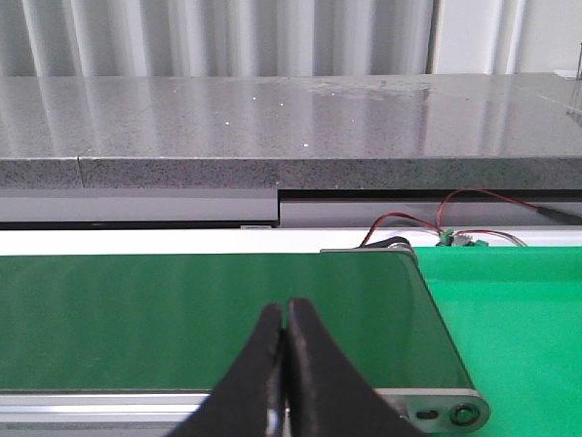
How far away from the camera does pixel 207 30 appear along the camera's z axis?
995 mm

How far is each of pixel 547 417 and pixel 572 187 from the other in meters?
0.32

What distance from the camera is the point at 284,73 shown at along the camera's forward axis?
1.04m

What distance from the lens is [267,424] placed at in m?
0.07

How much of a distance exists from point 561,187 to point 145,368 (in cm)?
49.7

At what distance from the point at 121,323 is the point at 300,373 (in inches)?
10.47

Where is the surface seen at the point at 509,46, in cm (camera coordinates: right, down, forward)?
(46.5, -36.7, 103.2)

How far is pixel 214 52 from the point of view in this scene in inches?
40.23

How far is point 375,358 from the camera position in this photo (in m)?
0.29

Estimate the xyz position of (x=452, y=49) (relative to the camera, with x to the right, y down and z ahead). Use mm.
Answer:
(344, -360, 1027)

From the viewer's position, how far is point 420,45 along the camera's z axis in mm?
1021

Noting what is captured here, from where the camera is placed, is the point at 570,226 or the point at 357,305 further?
the point at 570,226

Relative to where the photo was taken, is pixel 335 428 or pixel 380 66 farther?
pixel 380 66

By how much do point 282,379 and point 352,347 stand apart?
223 mm

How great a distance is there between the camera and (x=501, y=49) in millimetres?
1034

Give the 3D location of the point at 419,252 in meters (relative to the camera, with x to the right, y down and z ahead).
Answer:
(0.127, 0.033, 0.480)

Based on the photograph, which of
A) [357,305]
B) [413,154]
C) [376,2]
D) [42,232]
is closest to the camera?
[357,305]

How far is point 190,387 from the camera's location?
26.9cm

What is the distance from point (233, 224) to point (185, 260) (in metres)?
0.22

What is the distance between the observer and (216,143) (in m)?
0.60

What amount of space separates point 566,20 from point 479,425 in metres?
1.03

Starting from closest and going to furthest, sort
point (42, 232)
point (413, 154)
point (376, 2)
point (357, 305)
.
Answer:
point (357, 305)
point (413, 154)
point (42, 232)
point (376, 2)

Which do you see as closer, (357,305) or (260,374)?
(260,374)
